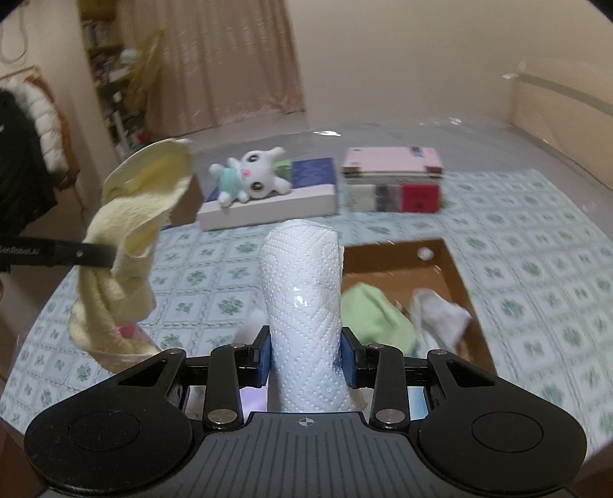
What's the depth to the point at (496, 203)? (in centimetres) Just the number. 61
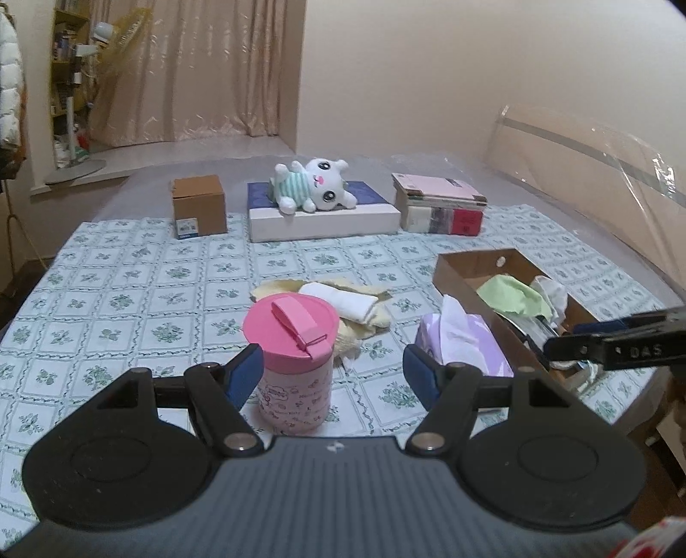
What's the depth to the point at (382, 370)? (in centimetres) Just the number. 42
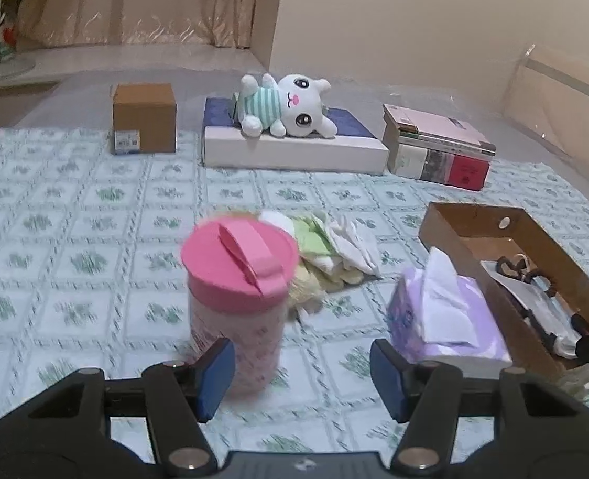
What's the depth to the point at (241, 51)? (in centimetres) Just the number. 188
